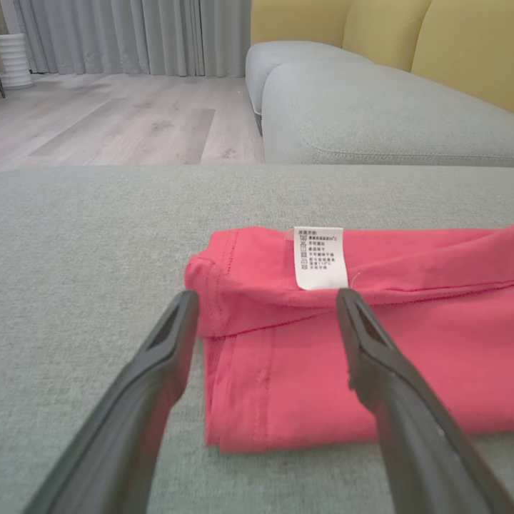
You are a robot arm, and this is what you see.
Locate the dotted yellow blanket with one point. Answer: can't see any dotted yellow blanket
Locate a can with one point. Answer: not in frame
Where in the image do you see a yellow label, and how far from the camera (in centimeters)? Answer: not in frame
